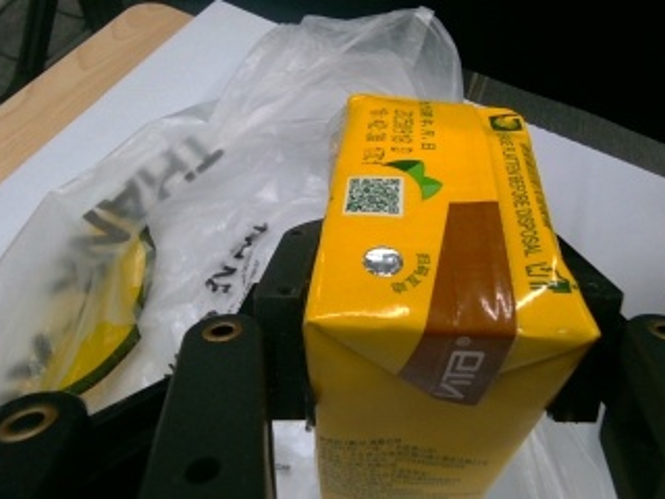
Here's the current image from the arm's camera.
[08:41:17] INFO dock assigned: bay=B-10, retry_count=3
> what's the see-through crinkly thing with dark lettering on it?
a plastic bag
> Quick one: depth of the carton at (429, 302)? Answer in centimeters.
6.8
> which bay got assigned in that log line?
the log says the bay assigned was B-10.
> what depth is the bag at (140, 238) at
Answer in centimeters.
25.3
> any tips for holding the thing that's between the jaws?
hold it gently but firmly so the sides don't get crushed and leak.
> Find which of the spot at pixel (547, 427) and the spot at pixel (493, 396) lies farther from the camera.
spot at pixel (547, 427)
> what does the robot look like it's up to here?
gripping a drink carton
